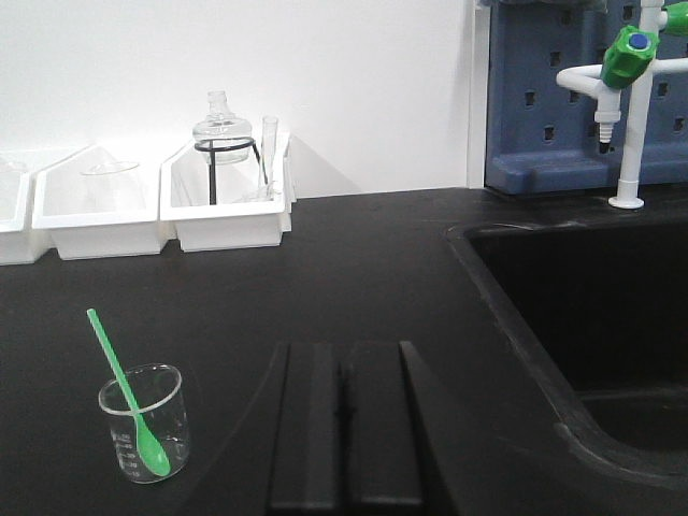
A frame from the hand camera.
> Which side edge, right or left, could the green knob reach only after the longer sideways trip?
left
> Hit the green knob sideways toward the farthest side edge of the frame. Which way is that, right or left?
left
